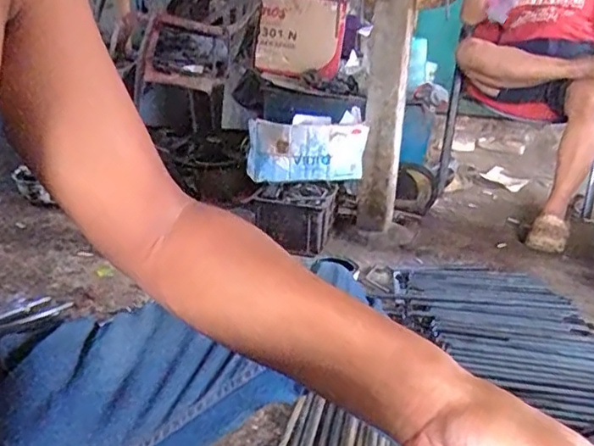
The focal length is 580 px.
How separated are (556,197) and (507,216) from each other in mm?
186

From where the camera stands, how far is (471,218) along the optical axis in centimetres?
221.8

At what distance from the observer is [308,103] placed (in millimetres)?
2112

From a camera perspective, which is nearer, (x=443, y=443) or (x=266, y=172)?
(x=443, y=443)

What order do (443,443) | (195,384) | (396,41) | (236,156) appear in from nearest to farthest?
(443,443)
(195,384)
(396,41)
(236,156)

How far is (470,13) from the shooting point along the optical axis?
2.492m

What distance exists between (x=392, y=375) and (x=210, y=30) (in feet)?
6.254

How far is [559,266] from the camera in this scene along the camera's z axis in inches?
72.23

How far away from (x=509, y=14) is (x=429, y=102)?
72.8 cm

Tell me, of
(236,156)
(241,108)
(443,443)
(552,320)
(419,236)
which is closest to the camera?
(443,443)

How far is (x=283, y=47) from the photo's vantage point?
222.1cm

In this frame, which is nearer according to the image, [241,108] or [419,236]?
[419,236]

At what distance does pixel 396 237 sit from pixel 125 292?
879 millimetres

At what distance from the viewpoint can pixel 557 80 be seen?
1.864 meters

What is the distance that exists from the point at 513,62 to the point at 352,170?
70.7 centimetres

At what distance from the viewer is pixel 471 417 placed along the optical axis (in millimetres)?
271

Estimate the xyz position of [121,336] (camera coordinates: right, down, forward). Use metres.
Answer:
(-0.161, 0.104, 0.535)

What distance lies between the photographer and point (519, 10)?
233.4 centimetres

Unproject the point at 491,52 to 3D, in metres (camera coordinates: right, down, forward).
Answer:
(0.679, -0.592, 2.028)

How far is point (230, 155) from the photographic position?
7.327 feet

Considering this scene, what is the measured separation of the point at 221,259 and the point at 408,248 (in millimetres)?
1521

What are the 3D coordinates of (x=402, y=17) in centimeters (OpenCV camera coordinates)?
(29.5, -57.7, 163.5)

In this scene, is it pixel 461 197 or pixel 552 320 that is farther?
pixel 461 197
